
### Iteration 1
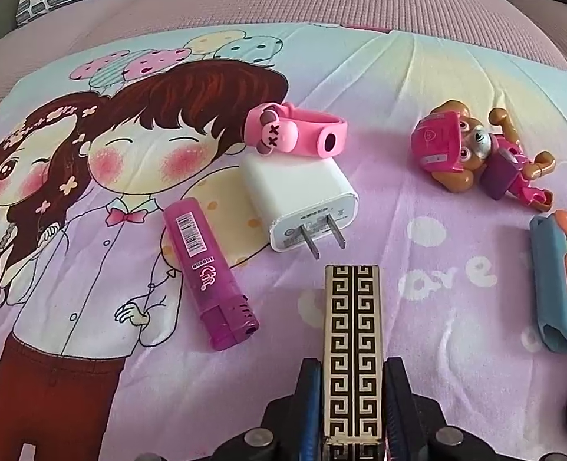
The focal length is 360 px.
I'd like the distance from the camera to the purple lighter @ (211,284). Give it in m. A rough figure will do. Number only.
0.14
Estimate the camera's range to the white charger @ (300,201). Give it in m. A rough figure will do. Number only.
0.15

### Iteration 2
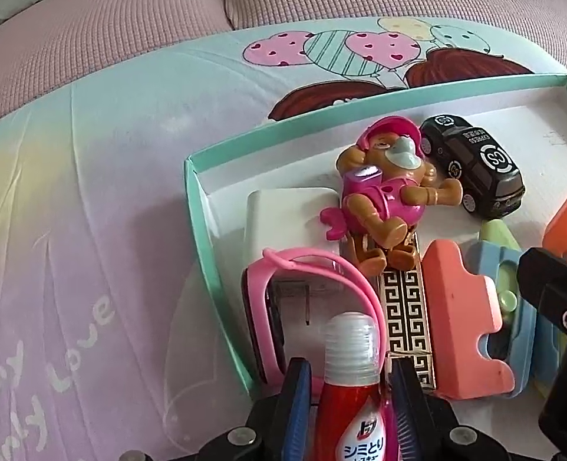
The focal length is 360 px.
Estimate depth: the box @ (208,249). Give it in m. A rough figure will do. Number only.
0.15
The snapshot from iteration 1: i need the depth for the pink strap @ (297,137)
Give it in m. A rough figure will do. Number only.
0.15
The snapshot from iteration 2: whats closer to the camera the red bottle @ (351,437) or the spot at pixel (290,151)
red bottle @ (351,437)
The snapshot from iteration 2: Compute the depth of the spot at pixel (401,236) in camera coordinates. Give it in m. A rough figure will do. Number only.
0.13
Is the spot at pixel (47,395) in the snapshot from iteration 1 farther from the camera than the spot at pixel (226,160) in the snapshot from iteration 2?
No
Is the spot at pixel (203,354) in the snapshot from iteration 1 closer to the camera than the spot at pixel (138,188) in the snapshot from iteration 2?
Yes
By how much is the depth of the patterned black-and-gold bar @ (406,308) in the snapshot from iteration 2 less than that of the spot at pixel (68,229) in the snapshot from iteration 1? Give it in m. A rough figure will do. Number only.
0.05
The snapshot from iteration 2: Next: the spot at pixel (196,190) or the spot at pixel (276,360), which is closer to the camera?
spot at pixel (276,360)
